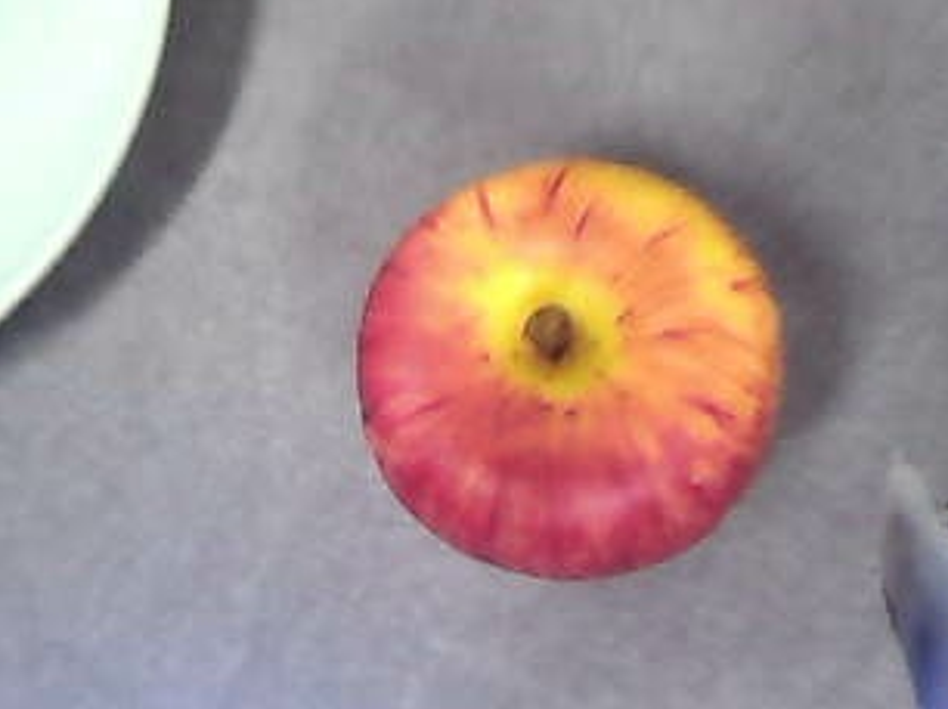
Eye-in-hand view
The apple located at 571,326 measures 0.068m across.
